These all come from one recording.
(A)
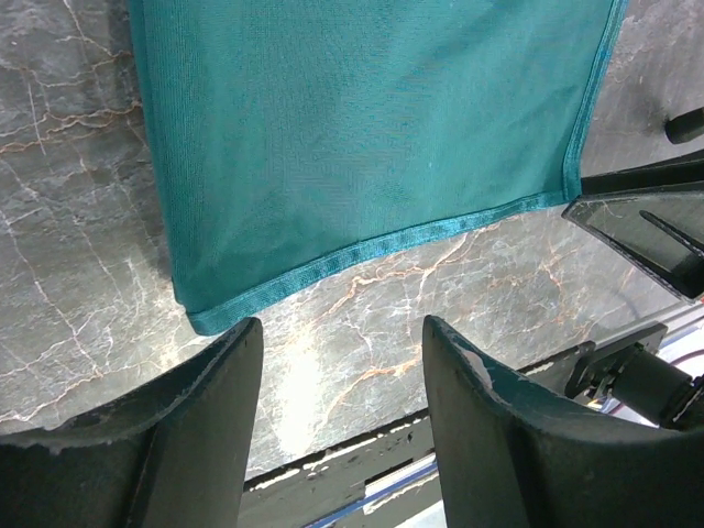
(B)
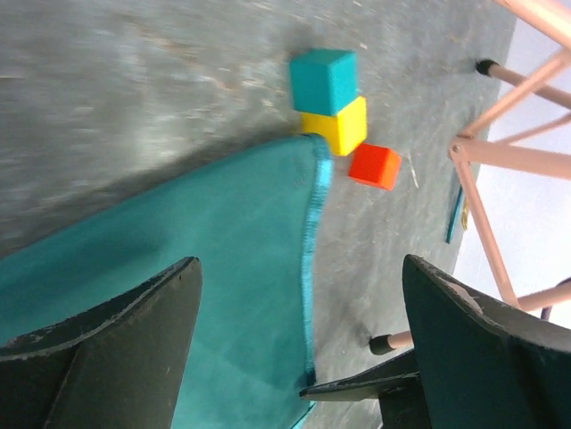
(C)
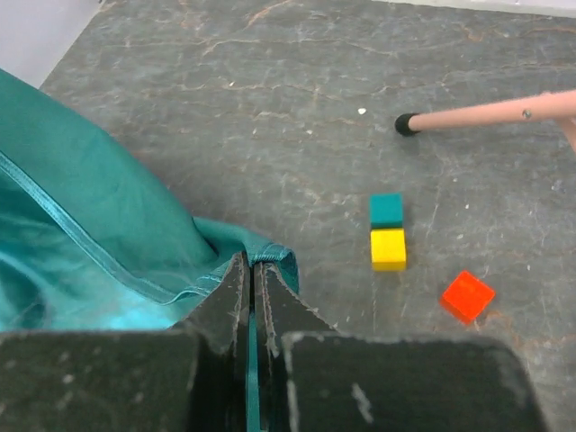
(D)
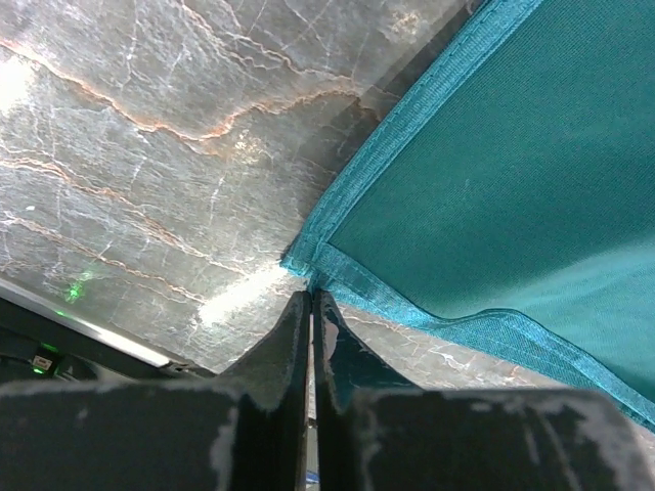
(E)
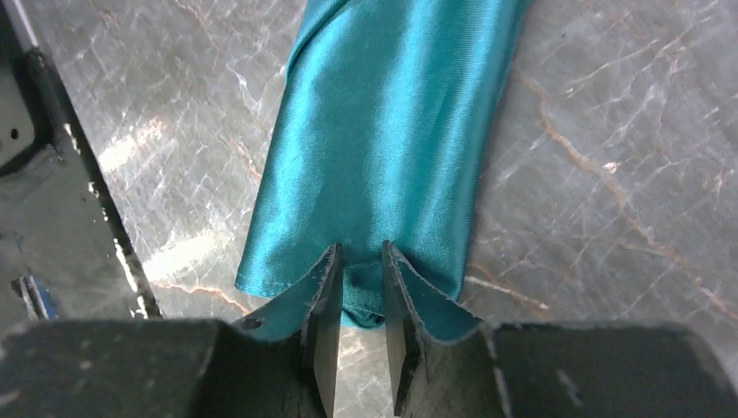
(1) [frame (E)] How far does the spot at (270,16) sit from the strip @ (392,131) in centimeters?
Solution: 7.9 centimetres.
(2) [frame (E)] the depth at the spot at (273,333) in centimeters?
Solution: 6.8 centimetres.
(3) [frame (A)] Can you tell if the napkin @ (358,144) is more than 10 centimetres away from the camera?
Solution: Yes.
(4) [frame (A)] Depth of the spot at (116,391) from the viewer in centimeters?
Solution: 17.6 centimetres.
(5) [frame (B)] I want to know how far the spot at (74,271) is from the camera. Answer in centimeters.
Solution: 12.8 centimetres.
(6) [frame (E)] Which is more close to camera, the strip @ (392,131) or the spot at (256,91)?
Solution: The strip @ (392,131).
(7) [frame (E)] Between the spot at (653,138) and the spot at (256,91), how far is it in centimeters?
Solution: 15.8 centimetres.
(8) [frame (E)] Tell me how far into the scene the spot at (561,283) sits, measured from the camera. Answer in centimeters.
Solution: 14.0 centimetres.
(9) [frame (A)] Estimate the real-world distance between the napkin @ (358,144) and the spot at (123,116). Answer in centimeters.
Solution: 8.6 centimetres.
